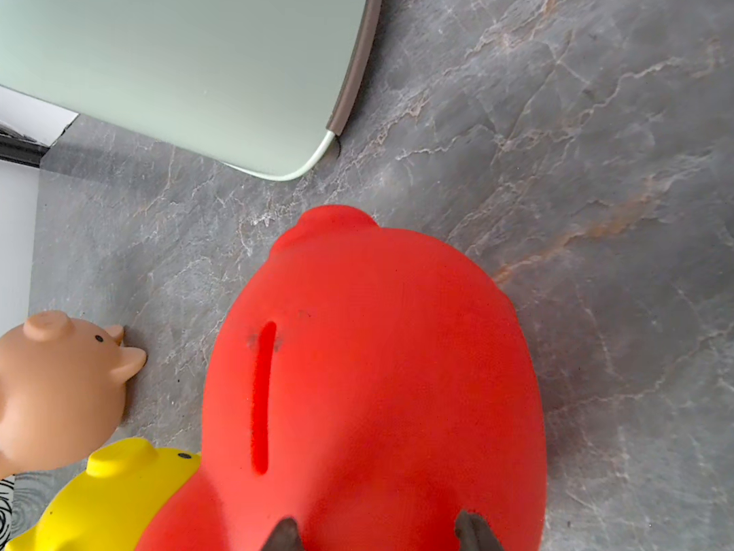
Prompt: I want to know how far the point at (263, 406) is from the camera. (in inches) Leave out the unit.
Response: 4.3

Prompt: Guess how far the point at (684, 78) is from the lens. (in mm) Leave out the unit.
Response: 146

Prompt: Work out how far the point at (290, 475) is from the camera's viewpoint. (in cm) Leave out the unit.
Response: 9.9

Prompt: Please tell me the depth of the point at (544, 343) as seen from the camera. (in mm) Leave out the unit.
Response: 169

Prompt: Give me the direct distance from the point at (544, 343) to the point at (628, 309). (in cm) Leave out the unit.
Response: 3.1

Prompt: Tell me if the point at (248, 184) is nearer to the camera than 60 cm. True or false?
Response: true

